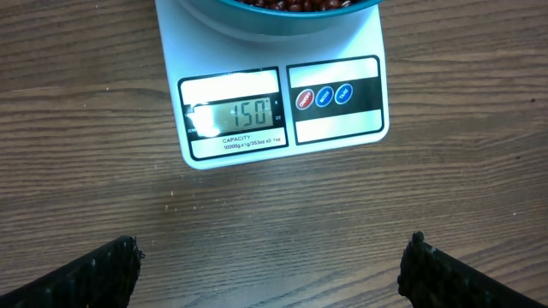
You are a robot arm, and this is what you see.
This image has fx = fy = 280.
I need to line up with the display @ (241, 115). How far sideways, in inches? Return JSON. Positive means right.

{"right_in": -0.9}

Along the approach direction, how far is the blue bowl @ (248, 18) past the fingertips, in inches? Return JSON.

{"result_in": 2.6}

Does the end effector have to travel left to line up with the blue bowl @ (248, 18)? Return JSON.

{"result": true}

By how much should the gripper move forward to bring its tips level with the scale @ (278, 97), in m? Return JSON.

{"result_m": 0.120}

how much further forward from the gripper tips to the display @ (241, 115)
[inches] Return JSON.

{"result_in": 4.4}

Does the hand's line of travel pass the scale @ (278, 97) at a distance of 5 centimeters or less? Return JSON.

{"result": true}

